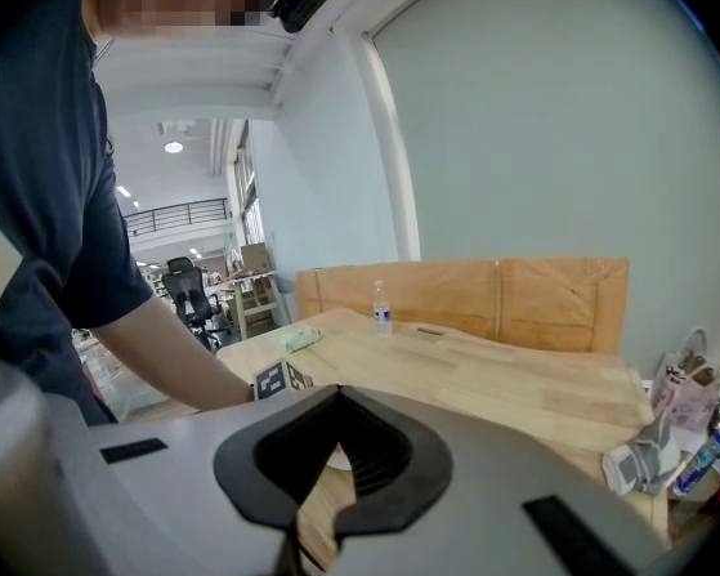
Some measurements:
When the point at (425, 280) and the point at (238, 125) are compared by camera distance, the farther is the point at (238, 125).
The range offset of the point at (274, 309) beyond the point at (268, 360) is one hundred ninety-four centimetres.
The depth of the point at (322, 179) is one hundred thirty-one centimetres.
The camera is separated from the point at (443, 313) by seventy-nine centimetres.
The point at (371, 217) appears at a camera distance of one hundred four centimetres.
